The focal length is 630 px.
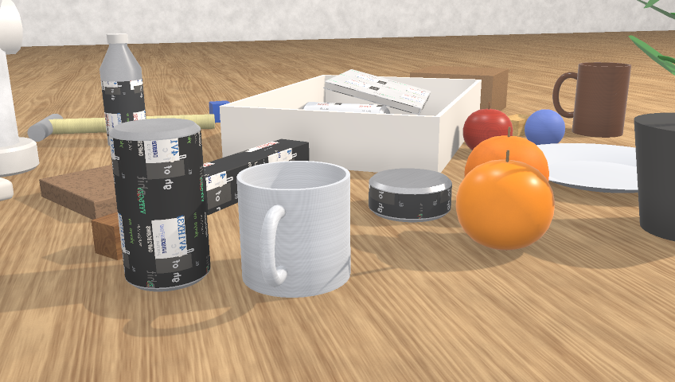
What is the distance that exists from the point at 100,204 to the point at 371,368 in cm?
37.4

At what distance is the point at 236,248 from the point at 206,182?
0.352ft

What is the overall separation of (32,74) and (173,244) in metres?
1.776

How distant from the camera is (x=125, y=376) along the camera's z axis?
37.0 cm

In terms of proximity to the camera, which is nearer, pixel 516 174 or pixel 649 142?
pixel 516 174

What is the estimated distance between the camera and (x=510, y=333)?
0.413m

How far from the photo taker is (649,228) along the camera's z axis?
1.926ft

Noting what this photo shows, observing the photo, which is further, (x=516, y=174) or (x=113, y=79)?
(x=113, y=79)

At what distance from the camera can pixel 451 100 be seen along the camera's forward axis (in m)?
1.143

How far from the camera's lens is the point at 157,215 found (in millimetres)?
456

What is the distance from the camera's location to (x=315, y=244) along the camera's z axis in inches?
18.03

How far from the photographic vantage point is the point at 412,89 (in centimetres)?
104.6

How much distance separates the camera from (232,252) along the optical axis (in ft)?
1.808

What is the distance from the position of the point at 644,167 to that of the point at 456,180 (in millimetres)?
236

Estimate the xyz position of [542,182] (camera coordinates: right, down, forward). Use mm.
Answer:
(170, -7, 524)

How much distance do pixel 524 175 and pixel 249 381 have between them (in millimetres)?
285

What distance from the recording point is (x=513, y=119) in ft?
3.323

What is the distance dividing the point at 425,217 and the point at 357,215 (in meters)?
0.071

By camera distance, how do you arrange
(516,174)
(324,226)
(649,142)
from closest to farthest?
(324,226)
(516,174)
(649,142)

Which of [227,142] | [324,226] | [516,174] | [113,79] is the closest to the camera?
[324,226]

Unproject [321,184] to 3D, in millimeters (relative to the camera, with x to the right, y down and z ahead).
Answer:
(-13, -6, 522)

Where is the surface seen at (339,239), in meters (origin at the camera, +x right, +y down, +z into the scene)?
(0.001, 0.037, 0.472)
